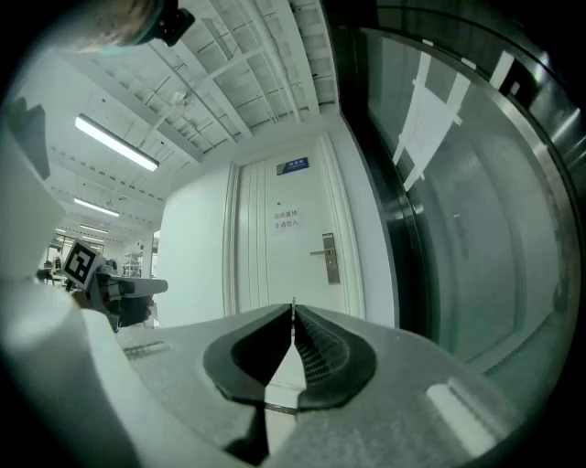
1. Give me the range from the camera to the spot at (211,249). (in millimeters) Spell it out.
One thousand one hundred eighty millimetres
2. Give me the range from the camera to the spot at (308,192). (in millimeters) Spell it out.
One thousand sixteen millimetres
3. Give me the range from the camera to the spot at (226,250). (in millimeters) Spell it out.
One thousand one hundred three millimetres
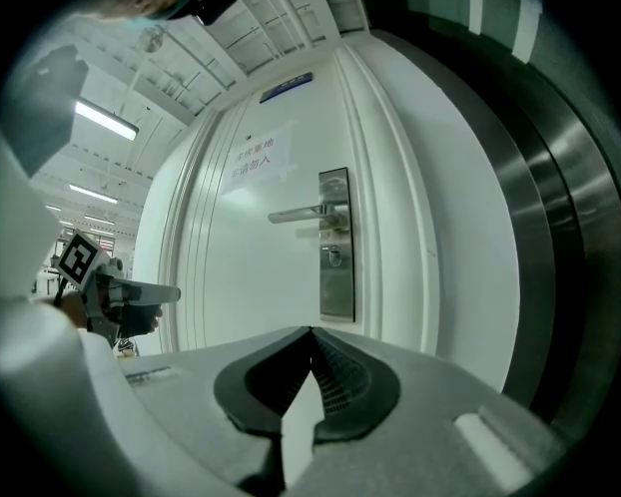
4. Give me the range from the camera to the spot at (383,321). (in millimeters) Spell it out.
Two hundred eight millimetres
5. Give me the range from the camera to the spot at (234,312). (in millimeters) Spell it out.
Three hundred eighty-eight millimetres
6. Give me the range from the camera to the spot at (192,254). (in millimeters) Spell it out.
Five hundred thirty-six millimetres
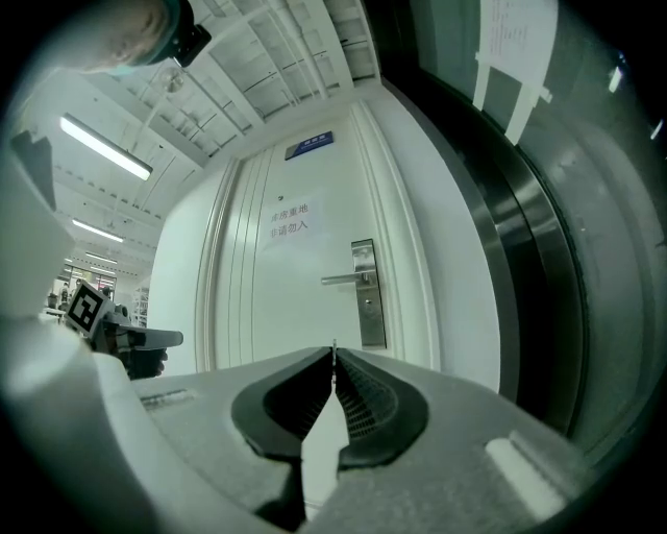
7. Give me the range from the camera to the spot at (404,129). (in millimeters) Spell it out.
Five hundred thirteen millimetres
8. Give me the range from the camera to the spot at (343,292). (in millimeters) Spell it out.
Four hundred seventy-five millimetres
9. Give me the range from the camera to the spot at (309,284). (in millimeters) Spell it out.
Five hundred twenty-three millimetres
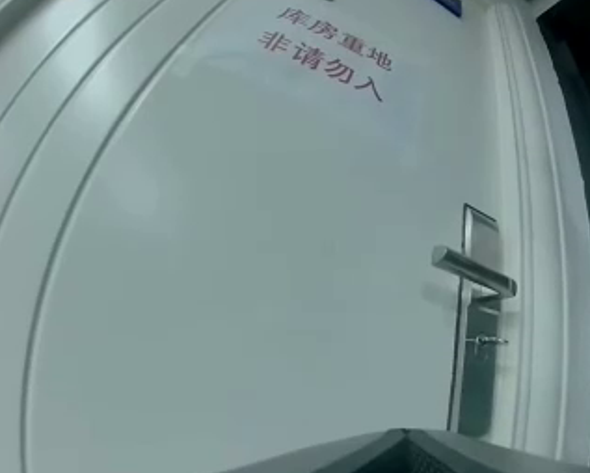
10. Give me the range from the camera to the spot at (261,337). (in millimeters) Spell it out.
Two hundred fifty-six millimetres
11. Give me the range from the camera to the spot at (568,185). (in millimeters) Spell it out.
Four hundred six millimetres
12. Give me the range from the camera to the spot at (153,328). (in millimeters) Spell it out.
Two hundred forty-five millimetres
